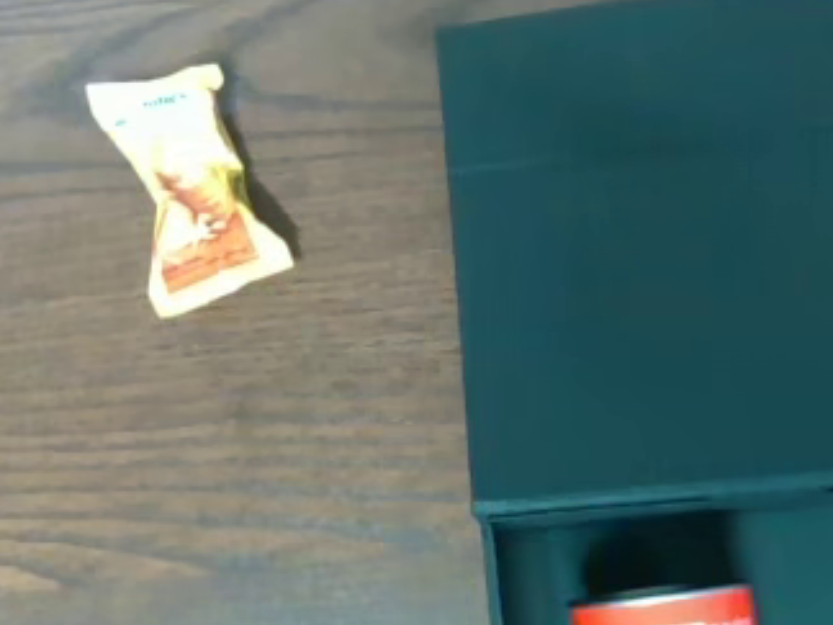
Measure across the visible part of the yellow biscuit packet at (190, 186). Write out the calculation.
Actual span ≈ 10.8 cm
Endpoints: (155, 80), (226, 292)
Span in pixels = √((226 − 155)² + (292 − 80)²) = 224 px
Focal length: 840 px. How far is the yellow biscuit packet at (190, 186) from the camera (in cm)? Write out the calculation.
Distance from the camera = focal length × actual span ÷ span in pixels = 840 × 10.8 ÷ 224 = 40.5 cm
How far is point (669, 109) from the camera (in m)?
0.382
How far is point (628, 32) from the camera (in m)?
0.390
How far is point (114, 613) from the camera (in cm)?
38.4
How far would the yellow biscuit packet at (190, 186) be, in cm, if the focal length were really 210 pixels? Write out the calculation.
Distance from the camera = focal length × actual span ÷ span in pixels = 210 × 10.8 ÷ 224 = 10.1 cm
